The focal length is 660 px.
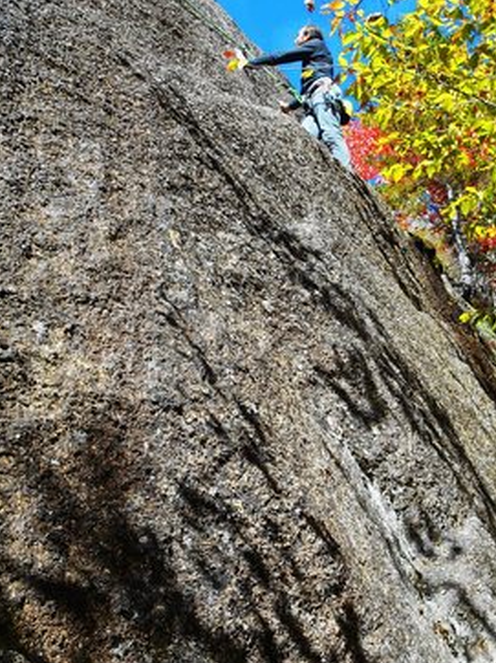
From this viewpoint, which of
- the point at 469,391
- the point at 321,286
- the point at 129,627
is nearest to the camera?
the point at 129,627

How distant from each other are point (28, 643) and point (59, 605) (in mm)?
162

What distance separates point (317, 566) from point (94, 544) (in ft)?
3.52

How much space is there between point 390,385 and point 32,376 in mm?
2582

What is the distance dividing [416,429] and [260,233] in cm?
176

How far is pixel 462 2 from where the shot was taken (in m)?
4.62

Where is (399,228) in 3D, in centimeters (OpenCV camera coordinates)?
(190, -129, 804)

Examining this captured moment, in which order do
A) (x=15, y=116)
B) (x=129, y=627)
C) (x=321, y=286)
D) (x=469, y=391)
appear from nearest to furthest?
1. (x=129, y=627)
2. (x=15, y=116)
3. (x=321, y=286)
4. (x=469, y=391)

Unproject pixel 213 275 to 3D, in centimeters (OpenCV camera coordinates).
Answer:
(-20, -33, 396)

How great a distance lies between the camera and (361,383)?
433 centimetres

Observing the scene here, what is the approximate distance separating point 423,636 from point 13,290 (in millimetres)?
2663

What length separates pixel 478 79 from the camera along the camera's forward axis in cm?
504

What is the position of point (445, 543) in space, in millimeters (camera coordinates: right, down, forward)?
(1255, 1338, 4067)

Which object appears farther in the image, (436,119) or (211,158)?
(436,119)

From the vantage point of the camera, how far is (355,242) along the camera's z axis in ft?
19.9

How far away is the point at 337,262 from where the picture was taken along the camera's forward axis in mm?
5235

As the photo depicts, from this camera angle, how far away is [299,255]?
15.9 ft

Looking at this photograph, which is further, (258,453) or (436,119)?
(436,119)

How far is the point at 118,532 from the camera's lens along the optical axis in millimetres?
2582

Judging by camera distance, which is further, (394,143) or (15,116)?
(394,143)

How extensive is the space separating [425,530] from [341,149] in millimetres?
5631

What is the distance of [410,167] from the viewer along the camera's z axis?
21.3ft

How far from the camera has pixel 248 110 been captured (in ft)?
19.9
